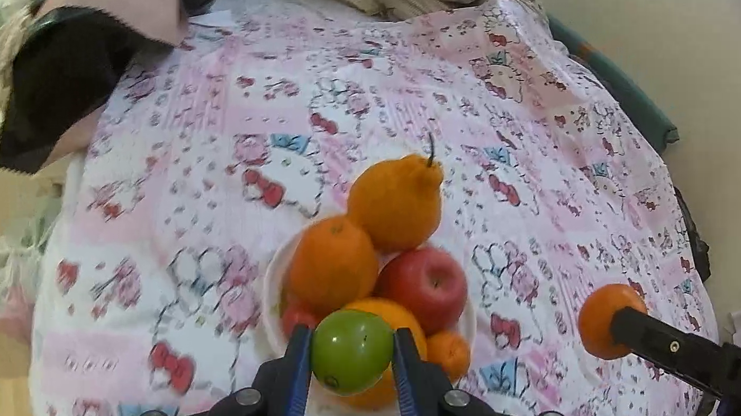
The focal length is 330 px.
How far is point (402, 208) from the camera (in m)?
0.260
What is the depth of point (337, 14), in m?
0.740
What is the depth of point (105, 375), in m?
0.195
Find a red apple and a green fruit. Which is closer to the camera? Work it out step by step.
Red apple: pixel (426, 280), depth ≈ 26.0 cm
Green fruit: pixel (353, 342), depth ≈ 10.7 cm
Depths: 10.7 < 26.0
Closer to the camera: green fruit
